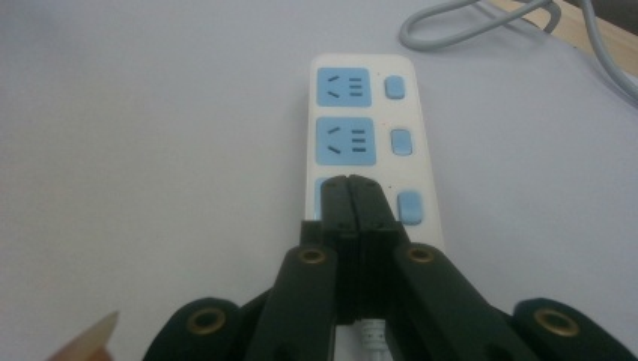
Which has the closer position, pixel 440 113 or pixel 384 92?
pixel 384 92

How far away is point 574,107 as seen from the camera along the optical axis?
0.828 ft

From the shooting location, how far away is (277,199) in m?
0.20

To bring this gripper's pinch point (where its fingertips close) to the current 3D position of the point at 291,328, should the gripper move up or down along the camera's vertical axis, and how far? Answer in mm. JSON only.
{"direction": "down", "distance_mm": 17}

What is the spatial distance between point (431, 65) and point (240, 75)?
0.502 ft

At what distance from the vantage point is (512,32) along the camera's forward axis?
29.0cm

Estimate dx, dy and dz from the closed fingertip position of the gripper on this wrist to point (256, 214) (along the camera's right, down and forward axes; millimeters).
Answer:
(-46, 14, 87)

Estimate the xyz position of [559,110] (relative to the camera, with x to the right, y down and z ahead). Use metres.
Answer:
(0.185, -0.054, 0.250)

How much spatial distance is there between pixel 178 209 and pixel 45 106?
0.13 m

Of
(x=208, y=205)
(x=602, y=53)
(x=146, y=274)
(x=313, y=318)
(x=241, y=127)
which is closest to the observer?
(x=313, y=318)

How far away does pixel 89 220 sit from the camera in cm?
19.3

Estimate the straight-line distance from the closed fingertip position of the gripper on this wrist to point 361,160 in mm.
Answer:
76

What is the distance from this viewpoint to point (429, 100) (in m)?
0.25

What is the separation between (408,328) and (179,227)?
0.16 m

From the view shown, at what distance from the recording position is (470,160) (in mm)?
225

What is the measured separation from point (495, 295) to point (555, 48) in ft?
0.76

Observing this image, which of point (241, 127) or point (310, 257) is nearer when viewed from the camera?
point (310, 257)

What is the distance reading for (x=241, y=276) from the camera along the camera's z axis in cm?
18.2

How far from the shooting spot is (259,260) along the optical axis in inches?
7.34

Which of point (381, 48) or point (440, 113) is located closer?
point (440, 113)

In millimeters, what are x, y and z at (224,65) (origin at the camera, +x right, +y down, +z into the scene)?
(-73, -90, 255)

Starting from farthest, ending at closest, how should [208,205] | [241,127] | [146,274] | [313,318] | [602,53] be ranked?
1. [602,53]
2. [241,127]
3. [208,205]
4. [146,274]
5. [313,318]

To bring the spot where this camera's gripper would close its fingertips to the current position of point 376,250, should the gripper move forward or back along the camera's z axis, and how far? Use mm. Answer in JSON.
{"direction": "back", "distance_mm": 30}

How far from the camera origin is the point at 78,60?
0.25 m

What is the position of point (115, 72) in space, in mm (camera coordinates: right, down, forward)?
(-154, -82, 247)

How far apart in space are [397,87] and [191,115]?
0.470 ft

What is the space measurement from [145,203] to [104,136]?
2.47 inches
